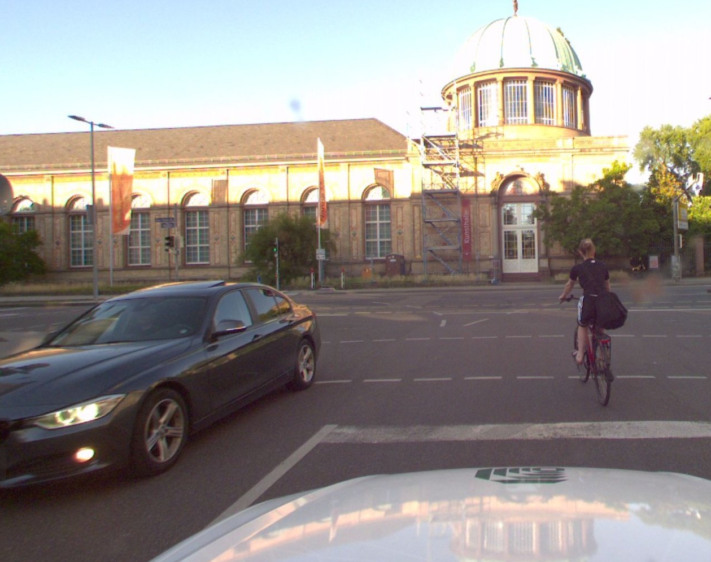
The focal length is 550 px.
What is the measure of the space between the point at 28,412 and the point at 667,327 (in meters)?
11.3

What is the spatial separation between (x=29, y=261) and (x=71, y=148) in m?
11.6

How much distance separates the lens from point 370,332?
43.9ft

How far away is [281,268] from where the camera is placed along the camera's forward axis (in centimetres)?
4051

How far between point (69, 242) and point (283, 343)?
50.7m

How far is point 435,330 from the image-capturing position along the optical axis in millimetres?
13073

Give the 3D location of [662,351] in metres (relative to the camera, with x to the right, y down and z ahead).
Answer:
(5.11, 1.21, 8.32)

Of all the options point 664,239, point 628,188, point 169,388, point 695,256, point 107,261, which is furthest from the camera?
point 107,261

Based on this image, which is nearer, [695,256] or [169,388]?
[169,388]

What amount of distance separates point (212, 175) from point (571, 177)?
28250 mm

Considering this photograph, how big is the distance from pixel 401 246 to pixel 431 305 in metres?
22.6

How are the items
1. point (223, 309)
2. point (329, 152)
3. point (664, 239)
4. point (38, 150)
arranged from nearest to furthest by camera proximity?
point (223, 309), point (664, 239), point (329, 152), point (38, 150)

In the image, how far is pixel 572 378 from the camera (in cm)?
671

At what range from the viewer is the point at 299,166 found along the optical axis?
4527 cm

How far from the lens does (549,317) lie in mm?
14565

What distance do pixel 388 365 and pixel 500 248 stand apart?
1282 inches

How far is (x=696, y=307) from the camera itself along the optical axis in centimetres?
1496

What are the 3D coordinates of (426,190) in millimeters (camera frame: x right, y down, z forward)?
(5092, -6339, 38886)

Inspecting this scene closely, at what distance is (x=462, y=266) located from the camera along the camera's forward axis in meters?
38.5

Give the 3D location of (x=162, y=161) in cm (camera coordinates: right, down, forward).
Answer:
(-1448, -952, 4950)

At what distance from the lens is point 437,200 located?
133 feet

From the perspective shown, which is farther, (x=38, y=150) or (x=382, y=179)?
(x=38, y=150)

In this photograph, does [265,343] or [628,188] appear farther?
[628,188]
